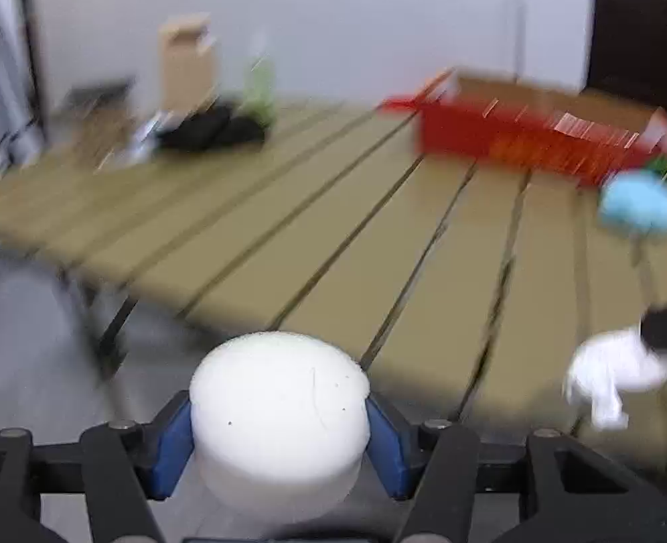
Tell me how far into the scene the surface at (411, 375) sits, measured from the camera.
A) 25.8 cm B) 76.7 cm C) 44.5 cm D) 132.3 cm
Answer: A
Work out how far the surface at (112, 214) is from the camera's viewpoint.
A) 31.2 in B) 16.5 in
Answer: B
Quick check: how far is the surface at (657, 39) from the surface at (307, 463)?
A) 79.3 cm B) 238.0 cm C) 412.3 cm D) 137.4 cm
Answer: C
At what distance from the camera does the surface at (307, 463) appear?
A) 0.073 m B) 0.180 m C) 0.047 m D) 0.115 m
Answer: D
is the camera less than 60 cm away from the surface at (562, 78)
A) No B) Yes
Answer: A
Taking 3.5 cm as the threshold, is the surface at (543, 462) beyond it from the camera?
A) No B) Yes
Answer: B
